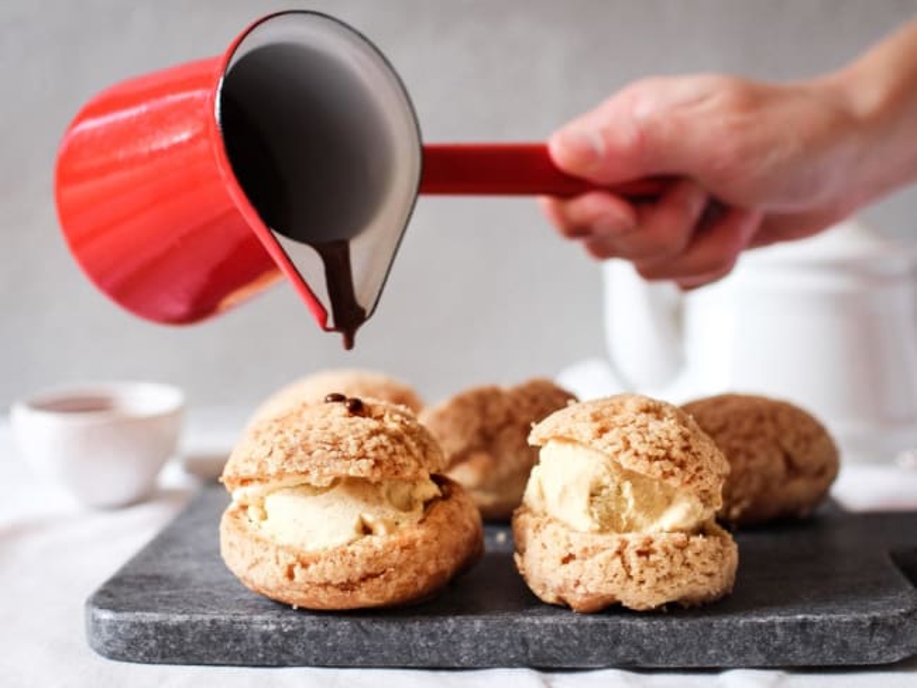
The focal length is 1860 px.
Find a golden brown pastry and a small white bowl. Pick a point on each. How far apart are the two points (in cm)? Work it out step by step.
Golden brown pastry: pixel (344, 508), depth ≈ 55.9 cm
Small white bowl: pixel (100, 437), depth ≈ 72.5 cm
Gap across the image ≈ 10.6 cm
Depth gap = 72.5 - 55.9 = 16.6 cm
Distance = sqrt(gap across the image^2 + depth gap^2) = sqrt(10.6^2 + 16.6^2) = 19.7 cm
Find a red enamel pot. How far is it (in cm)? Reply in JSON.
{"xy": [267, 172], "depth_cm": 61.8}
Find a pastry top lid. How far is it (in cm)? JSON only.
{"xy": [335, 446], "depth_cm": 55.8}
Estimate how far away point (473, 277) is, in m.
0.981
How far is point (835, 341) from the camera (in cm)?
80.0
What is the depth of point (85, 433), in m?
0.721
